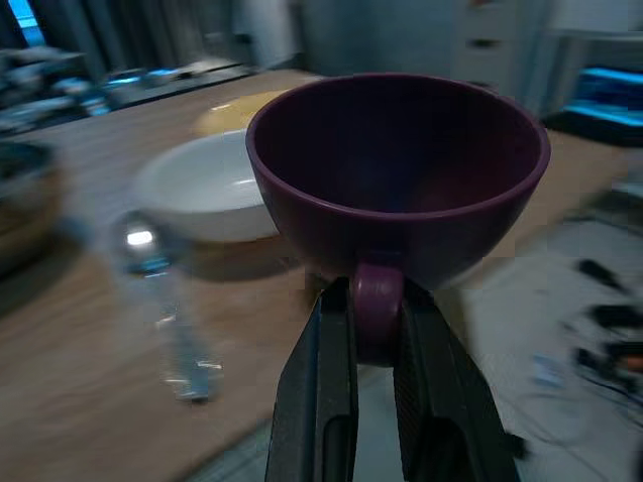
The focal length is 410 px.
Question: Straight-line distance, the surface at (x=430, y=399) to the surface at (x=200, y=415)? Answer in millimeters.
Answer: 186 millimeters.

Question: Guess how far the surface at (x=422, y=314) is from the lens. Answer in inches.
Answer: 3.3 inches.

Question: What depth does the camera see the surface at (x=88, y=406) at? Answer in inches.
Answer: 9.1 inches.

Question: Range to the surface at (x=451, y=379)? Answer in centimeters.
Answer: 7.1 centimeters.

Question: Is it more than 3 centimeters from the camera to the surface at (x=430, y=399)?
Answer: Yes.

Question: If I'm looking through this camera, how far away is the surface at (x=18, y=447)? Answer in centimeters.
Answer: 21.6 centimeters.

